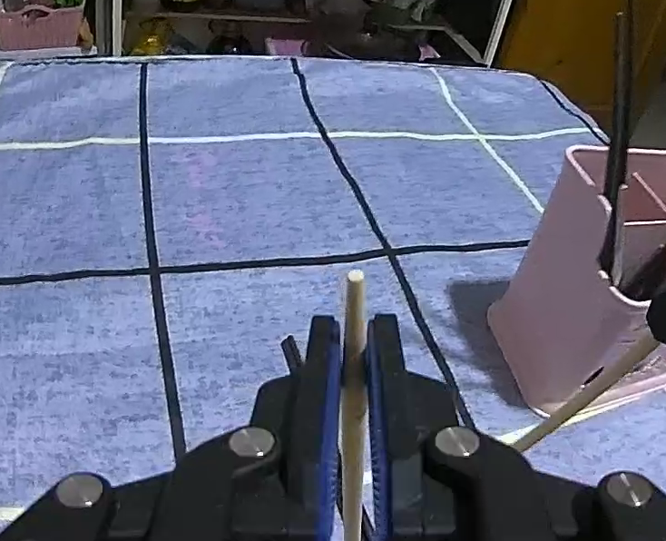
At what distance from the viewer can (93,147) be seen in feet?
1.404

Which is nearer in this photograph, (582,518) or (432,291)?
(582,518)

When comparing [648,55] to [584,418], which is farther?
[648,55]

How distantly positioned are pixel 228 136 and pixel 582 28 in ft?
5.054

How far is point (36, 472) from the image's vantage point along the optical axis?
24.6cm

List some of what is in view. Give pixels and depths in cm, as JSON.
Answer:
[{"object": "checked blue tablecloth", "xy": [67, 218], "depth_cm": 36.8}]

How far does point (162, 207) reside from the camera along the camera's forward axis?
39.6cm

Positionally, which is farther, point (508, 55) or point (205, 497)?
point (508, 55)

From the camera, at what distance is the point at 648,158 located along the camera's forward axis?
31.2cm

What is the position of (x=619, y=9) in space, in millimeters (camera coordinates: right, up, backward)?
(958, 837, -1530)

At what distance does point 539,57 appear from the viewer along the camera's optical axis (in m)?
1.584

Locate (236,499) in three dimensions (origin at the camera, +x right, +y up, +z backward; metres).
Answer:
(-0.014, -0.033, -0.075)

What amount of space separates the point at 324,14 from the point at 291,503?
62.74 inches

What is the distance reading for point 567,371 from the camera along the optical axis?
0.994 ft

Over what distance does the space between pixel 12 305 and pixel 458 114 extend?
0.466 m

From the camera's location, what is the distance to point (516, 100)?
615mm

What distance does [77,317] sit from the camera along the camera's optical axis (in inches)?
12.42

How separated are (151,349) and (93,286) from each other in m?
0.060
